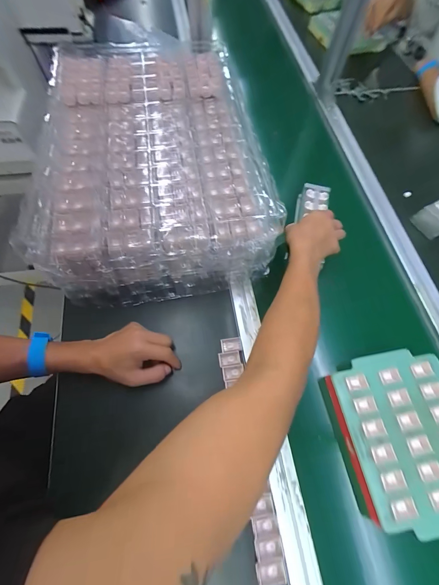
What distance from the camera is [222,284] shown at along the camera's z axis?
466 millimetres

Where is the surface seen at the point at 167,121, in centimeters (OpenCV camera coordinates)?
(-10.0, -32.5, 50.0)

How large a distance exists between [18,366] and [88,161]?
0.339 meters

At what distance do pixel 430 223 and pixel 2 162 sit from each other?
0.959m

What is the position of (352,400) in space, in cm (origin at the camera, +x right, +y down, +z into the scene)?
(20.4, 16.4, 40.1)

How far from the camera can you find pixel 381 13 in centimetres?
71.9

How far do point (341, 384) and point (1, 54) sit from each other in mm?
932

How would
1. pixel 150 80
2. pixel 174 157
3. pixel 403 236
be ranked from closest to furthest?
pixel 174 157, pixel 150 80, pixel 403 236

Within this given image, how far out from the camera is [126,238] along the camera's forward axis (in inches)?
14.79

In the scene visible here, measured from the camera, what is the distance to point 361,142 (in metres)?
0.827

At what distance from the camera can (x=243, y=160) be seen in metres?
0.443

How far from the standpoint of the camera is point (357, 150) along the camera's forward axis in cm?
70.3

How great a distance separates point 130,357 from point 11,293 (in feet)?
4.016

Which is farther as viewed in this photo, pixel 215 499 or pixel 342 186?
pixel 342 186

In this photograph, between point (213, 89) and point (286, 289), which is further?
point (213, 89)

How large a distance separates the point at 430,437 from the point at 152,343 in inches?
16.71

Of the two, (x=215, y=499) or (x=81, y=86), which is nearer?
(x=215, y=499)

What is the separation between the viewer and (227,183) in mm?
437

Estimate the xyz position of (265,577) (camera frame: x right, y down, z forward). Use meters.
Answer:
(0.056, 0.343, 0.317)

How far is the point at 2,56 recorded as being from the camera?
559mm

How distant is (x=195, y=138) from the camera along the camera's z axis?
47.3cm

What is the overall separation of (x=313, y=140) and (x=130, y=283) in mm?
1024

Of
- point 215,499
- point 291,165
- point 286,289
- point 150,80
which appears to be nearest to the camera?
point 215,499
